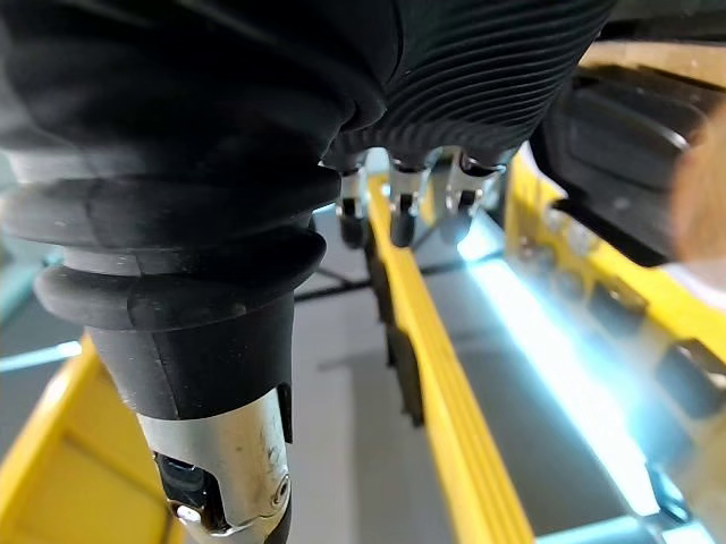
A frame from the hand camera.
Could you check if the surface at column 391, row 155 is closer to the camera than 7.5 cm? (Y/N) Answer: N
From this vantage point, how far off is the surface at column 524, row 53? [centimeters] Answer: 7.6 cm
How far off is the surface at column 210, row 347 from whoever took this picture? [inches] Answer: 2.4 in
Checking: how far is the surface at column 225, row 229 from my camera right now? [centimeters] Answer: 5.2 cm
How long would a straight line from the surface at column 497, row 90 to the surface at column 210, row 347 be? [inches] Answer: 3.5 in
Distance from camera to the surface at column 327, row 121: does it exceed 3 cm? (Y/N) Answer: Y
